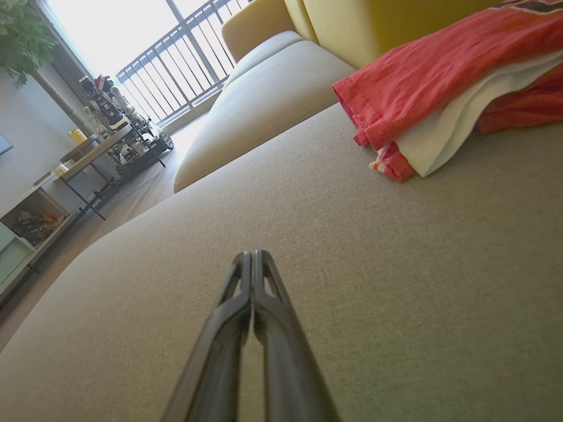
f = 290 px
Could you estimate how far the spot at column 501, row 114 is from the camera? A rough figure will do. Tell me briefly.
About 22cm.
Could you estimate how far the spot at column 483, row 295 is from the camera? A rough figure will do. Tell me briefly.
About 16cm.
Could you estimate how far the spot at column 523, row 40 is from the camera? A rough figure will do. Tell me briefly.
About 20cm.
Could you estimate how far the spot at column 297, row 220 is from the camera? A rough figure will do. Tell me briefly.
About 27cm.
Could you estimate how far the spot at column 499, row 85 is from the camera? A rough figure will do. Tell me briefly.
About 21cm.
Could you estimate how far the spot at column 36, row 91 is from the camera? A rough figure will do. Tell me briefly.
About 294cm.
